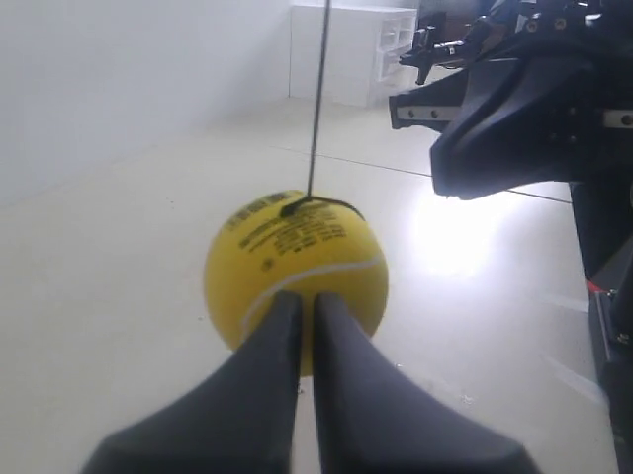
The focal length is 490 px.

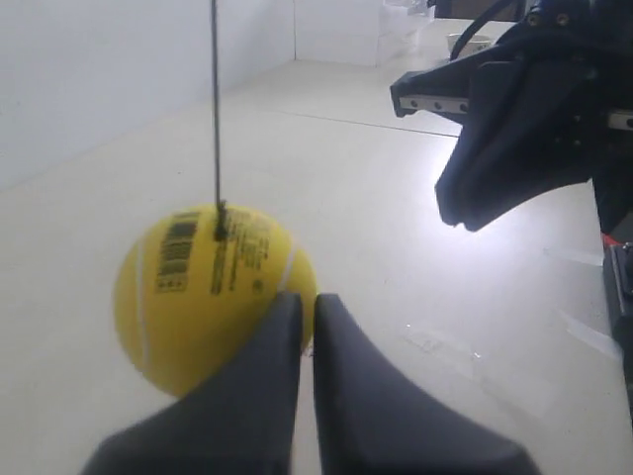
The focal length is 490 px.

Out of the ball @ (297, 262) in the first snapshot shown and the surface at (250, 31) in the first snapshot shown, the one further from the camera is the surface at (250, 31) in the first snapshot shown.
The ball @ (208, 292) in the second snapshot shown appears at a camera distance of 124 mm.
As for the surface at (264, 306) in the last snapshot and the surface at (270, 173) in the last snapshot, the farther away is the surface at (270, 173) in the last snapshot.
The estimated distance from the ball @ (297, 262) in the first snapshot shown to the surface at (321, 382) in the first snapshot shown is 40 mm.
